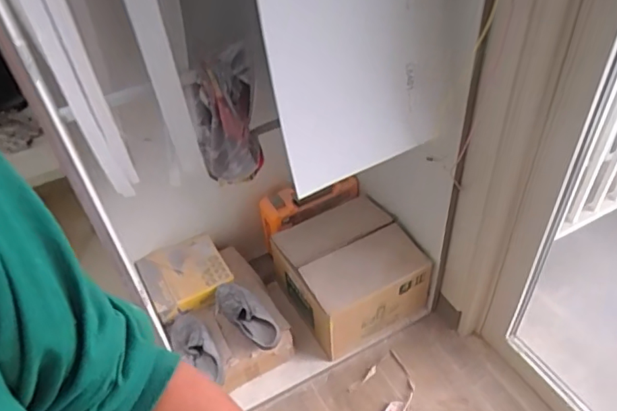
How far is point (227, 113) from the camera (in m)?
1.080
